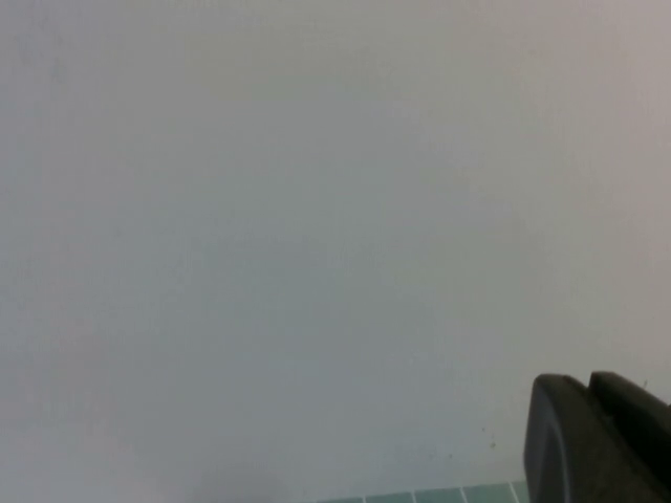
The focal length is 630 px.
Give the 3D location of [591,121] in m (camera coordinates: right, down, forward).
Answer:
(0.219, -0.117, 0.538)

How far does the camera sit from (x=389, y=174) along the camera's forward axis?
0.54 metres

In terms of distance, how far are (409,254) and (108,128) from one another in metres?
0.27

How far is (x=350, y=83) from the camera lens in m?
0.51

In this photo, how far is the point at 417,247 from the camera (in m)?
0.57

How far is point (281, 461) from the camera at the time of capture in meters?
0.63

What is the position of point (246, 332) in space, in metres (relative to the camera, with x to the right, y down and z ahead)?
(-0.078, 0.067, 0.582)

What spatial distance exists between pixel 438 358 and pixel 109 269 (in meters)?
0.31

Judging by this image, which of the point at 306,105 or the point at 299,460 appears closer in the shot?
the point at 306,105

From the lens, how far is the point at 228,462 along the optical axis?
625 mm

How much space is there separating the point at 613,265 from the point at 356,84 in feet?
0.95

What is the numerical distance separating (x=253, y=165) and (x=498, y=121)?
20.8cm

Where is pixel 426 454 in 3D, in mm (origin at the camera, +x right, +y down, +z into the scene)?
(95, 196, 640)

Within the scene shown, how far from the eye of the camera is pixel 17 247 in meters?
0.54

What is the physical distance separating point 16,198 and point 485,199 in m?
0.40

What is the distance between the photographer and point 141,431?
60.9 cm

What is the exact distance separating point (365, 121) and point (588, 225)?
224mm

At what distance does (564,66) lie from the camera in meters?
0.52

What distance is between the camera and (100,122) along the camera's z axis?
504mm

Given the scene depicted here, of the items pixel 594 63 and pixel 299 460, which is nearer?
pixel 594 63
